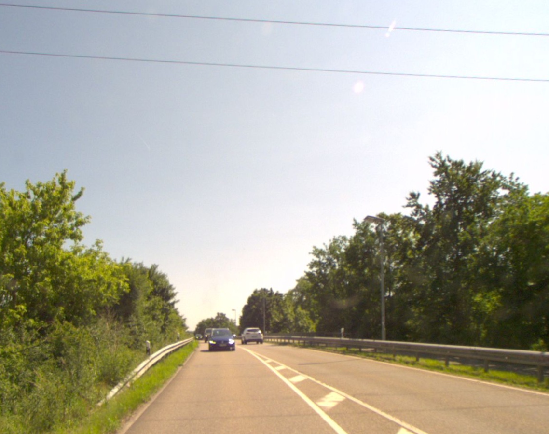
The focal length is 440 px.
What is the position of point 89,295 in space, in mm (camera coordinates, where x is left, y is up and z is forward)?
(5632, -2323, 12684)

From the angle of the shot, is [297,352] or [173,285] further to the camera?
[173,285]

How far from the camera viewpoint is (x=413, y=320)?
32.0 meters

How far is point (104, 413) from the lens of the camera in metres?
6.89

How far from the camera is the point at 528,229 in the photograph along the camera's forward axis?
54.7 feet

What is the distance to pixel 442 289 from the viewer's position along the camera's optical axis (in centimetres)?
2430

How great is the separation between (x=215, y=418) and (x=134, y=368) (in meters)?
4.93

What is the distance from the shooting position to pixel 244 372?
1518 cm

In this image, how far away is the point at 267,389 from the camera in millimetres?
11100

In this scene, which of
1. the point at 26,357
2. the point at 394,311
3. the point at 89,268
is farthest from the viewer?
the point at 394,311

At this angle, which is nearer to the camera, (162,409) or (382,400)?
(162,409)

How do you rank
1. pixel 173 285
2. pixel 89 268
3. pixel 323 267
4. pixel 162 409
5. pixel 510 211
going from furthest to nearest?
pixel 323 267 → pixel 173 285 → pixel 510 211 → pixel 89 268 → pixel 162 409

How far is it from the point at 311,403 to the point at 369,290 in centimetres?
2494

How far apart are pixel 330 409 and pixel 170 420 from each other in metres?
3.19

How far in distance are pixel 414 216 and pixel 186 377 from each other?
19088 millimetres

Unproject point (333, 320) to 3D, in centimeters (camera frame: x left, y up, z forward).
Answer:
(-556, -988, 4171)

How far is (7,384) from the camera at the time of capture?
8.35m

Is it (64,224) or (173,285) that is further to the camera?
(173,285)

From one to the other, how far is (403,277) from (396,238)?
12.7 feet

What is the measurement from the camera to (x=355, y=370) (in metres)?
15.6

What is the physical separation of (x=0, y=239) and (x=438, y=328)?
874 inches

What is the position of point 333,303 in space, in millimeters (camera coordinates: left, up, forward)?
(-5206, -7920, 39940)

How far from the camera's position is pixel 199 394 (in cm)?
995
